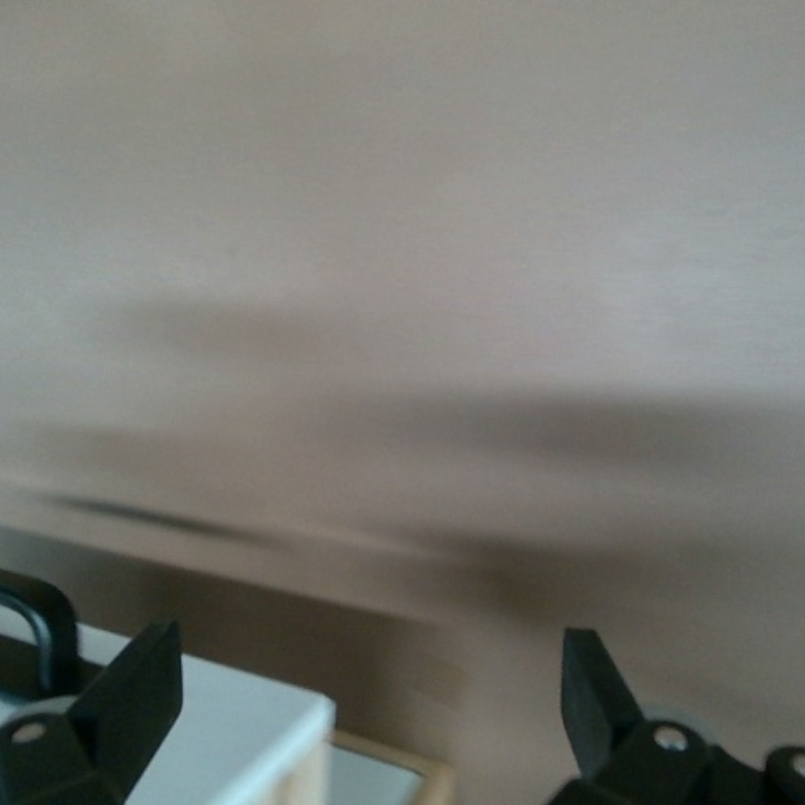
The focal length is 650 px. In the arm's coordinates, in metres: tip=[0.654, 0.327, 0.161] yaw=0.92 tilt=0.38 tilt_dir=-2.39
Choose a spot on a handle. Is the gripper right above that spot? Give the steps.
Handle: at (34, 599)
Where the gripper would land: (516, 509)
Error right in the picture ≈ -0.158 m
Error up in the picture ≈ -0.019 m
Picture right, in the arm's axes = (cos(yaw), sin(yaw)) = (cos(0.92), sin(0.92)) = (0.606, 0.796)
Picture up, in the arm's axes = (-sin(yaw), cos(yaw)) = (-0.796, 0.606)
Move = error right * picture right + error up * picture up = -0.158 * (0.606, 0.796) + (-0.019) * (-0.796, 0.606) = (-0.081, -0.137) m
New position = tip + move = (0.654, 0.327) + (-0.081, -0.137) = (0.573, 0.190) m
Distance to move = sqrt((-0.081)^2 + (-0.137)^2) = 0.159 m
Lined up (within 0.02 m)? 0.159 >= 0.02, so no
